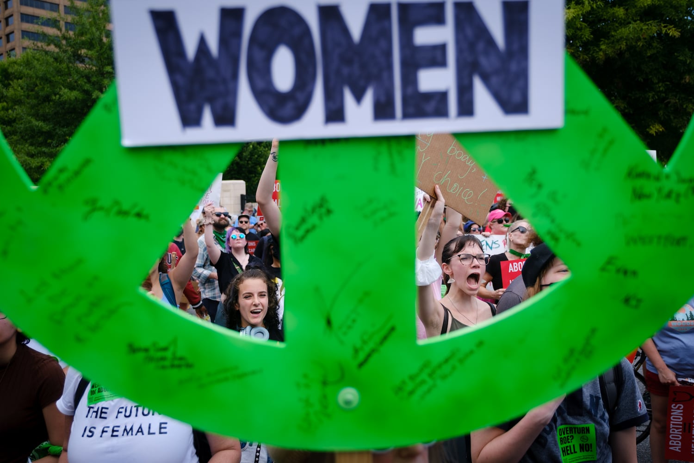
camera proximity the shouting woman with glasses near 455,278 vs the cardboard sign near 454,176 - The cardboard sign.
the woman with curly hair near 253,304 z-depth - 3.97 meters.
